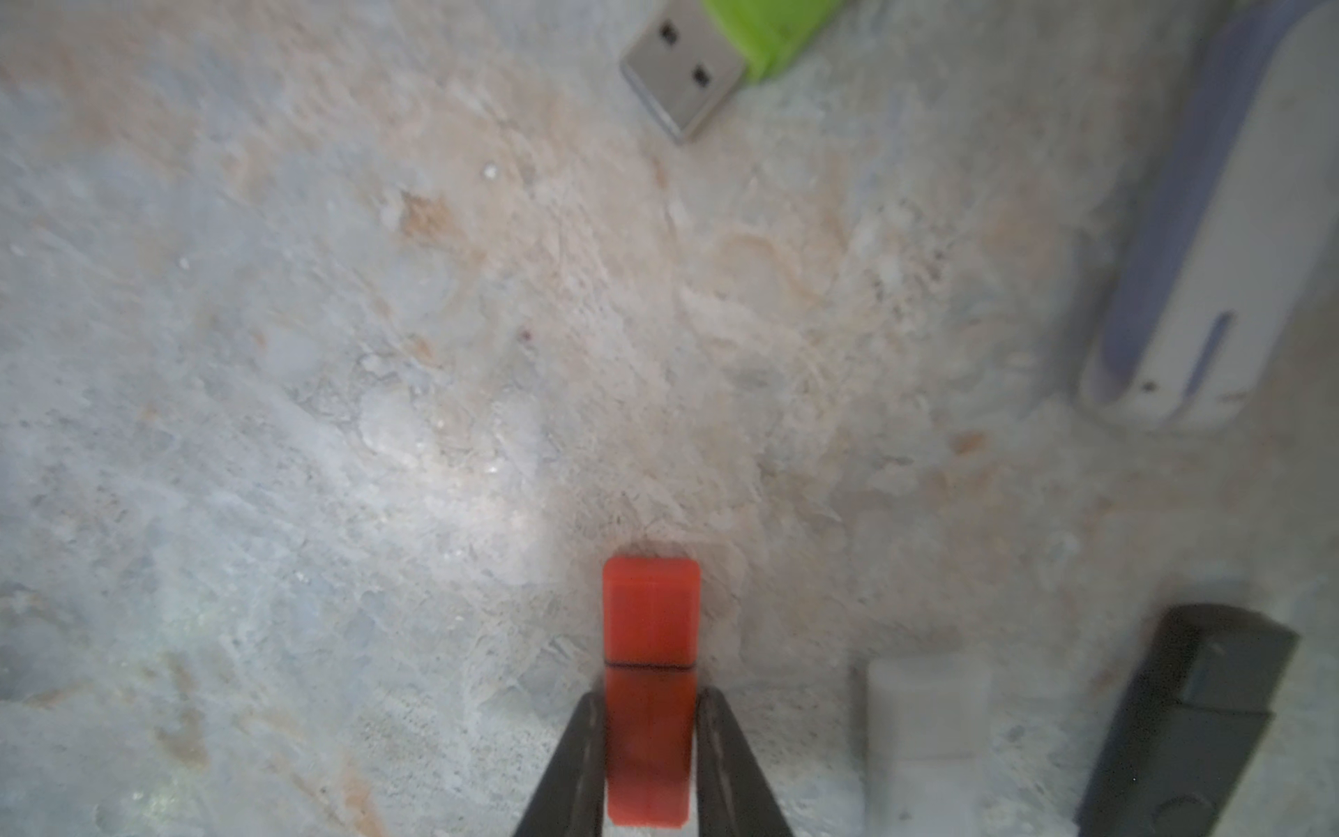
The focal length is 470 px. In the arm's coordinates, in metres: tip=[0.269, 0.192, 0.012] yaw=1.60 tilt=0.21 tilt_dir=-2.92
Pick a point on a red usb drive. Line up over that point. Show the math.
Red usb drive: pixel (650, 739)
Where the gripper would land: (653, 711)
Offset right in the picture: about 0.000 m
Offset up in the picture: about 0.002 m
Picture right, in the arm's axes = (cos(yaw), sin(yaw)) = (cos(1.60), sin(1.60)) = (-0.029, 1.000)
Picture up, in the arm's axes = (-sin(yaw), cos(yaw)) = (-1.000, -0.029)
Move = offset right * picture right + offset up * picture up = 0.000 * (-0.029, 1.000) + 0.002 * (-1.000, -0.029) = (-0.002, 0.000) m
New position = tip + move = (0.269, 0.192) + (-0.002, 0.000) = (0.267, 0.192) m
Length of the move = sqrt((-0.002)^2 + 0.000^2) = 0.002 m
Lined up before the move (within 0.02 m)? 0.002 < 0.02, so yes
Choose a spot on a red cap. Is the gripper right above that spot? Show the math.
Red cap: pixel (650, 608)
Where the gripper would land: (653, 711)
Offset right in the picture: about 0.000 m
Offset up in the picture: about 0.026 m
Picture right, in the arm's axes = (cos(yaw), sin(yaw)) = (cos(1.60), sin(1.60)) = (-0.029, 1.000)
Picture up, in the arm's axes = (-sin(yaw), cos(yaw)) = (-1.000, -0.029)
Move = offset right * picture right + offset up * picture up = 0.000 * (-0.029, 1.000) + 0.026 * (-1.000, -0.029) = (-0.026, -0.001) m
New position = tip + move = (0.269, 0.192) + (-0.026, -0.001) = (0.243, 0.191) m
Length of the move = sqrt((-0.026)^2 + (-0.001)^2) = 0.026 m
Lined up (within 0.02 m)? 0.026 >= 0.02, so no
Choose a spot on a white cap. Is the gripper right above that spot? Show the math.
White cap: pixel (927, 730)
Where the gripper would land: (653, 711)
Offset right in the picture: about 0.056 m
Offset up in the picture: about -0.003 m
Picture right, in the arm's axes = (cos(yaw), sin(yaw)) = (cos(1.60), sin(1.60)) = (-0.029, 1.000)
Picture up, in the arm's axes = (-sin(yaw), cos(yaw)) = (-1.000, -0.029)
Move = offset right * picture right + offset up * picture up = 0.056 * (-0.029, 1.000) + (-0.003) * (-1.000, -0.029) = (0.001, 0.056) m
New position = tip + move = (0.269, 0.192) + (0.001, 0.056) = (0.270, 0.248) m
Length of the move = sqrt(0.001^2 + 0.056^2) = 0.056 m
Lined up (within 0.02 m)? 0.056 >= 0.02, so no
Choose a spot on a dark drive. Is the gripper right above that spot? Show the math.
Dark drive: pixel (1188, 725)
Where the gripper would land: (653, 711)
Offset right in the picture: about 0.096 m
Offset up in the picture: about 0.007 m, after correcting for the viewing angle (in raw pixels, the point is below the landing spot)
Picture right, in the arm's axes = (cos(yaw), sin(yaw)) = (cos(1.60), sin(1.60)) = (-0.029, 1.000)
Picture up, in the arm's axes = (-sin(yaw), cos(yaw)) = (-1.000, -0.029)
Move = offset right * picture right + offset up * picture up = 0.096 * (-0.029, 1.000) + 0.007 * (-1.000, -0.029) = (-0.010, 0.096) m
New position = tip + move = (0.269, 0.192) + (-0.010, 0.096) = (0.259, 0.288) m
Length of the move = sqrt((-0.010)^2 + 0.096^2) = 0.097 m
Lined up (within 0.02 m)? 0.097 >= 0.02, so no
